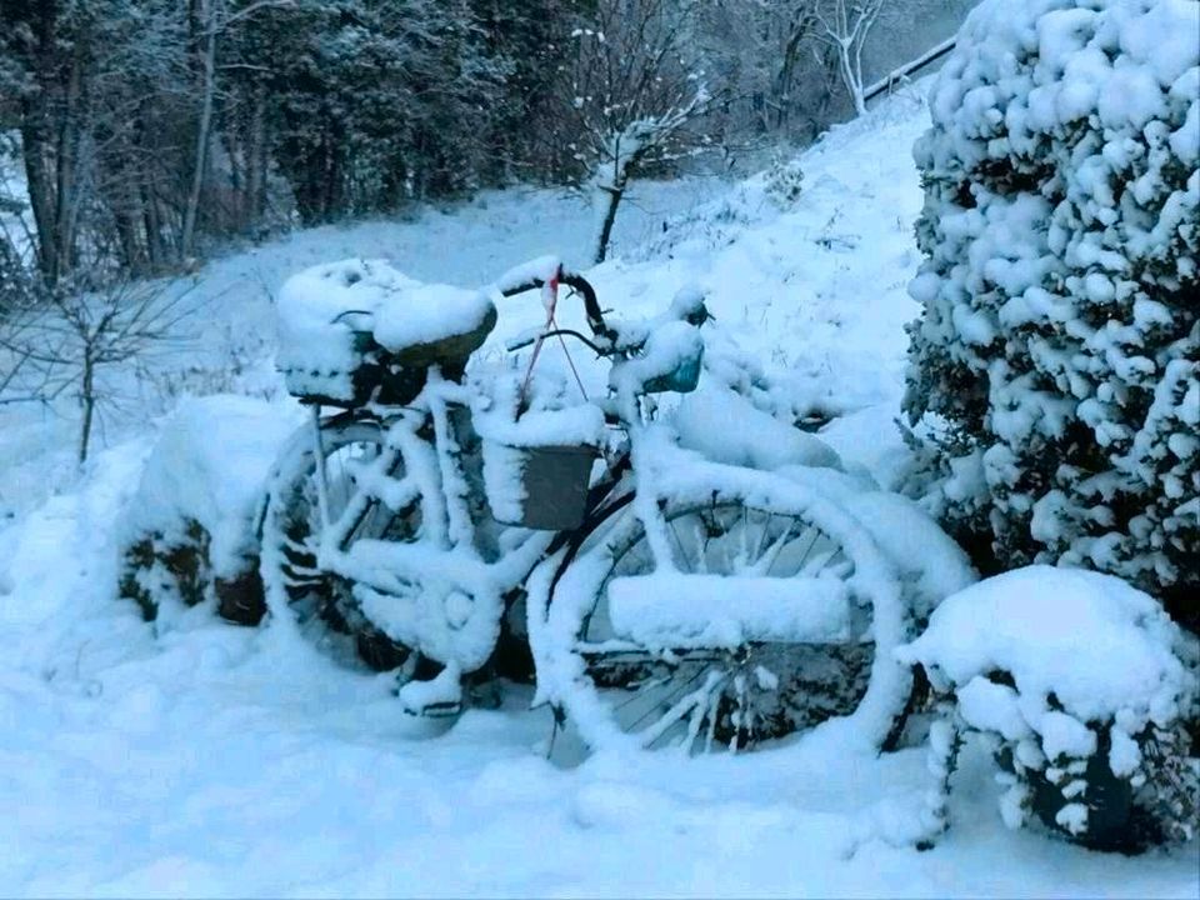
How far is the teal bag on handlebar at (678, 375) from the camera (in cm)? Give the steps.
Edge pixels: (643, 392), (703, 354)
True span ≈ 20.4 cm
Span in pixels = √((703 − 643)² + (392 − 354)²) = 71 px
Focal length ≈ 1130 px
Distance = focal length × true span ÷ span in pixels = 1130 × 20.4 ÷ 71 = 324.7 cm
